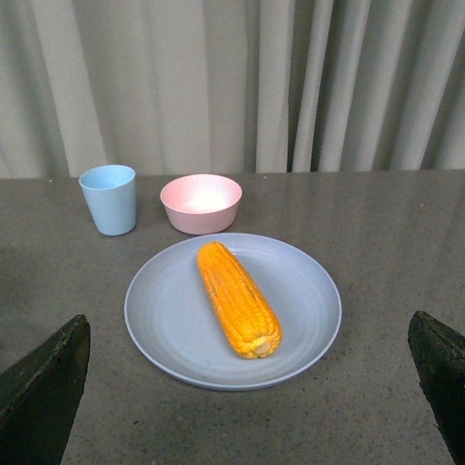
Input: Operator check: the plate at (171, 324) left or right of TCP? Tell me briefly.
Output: Left!
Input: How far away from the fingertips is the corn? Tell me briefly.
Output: 25.4 centimeters in a straight line.
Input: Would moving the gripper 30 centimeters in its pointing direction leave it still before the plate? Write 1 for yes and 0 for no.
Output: 0
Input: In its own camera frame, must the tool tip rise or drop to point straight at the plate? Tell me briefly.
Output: That's a move down.
